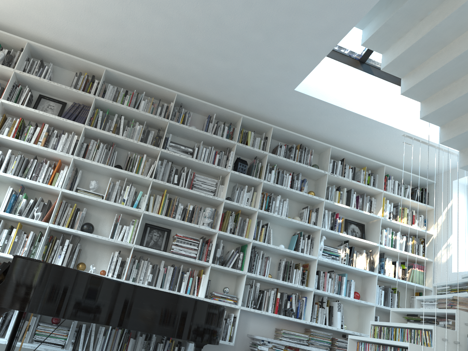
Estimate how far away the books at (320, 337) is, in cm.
475.0
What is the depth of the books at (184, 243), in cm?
454.2
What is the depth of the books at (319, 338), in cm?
474.6
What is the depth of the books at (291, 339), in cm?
464.1
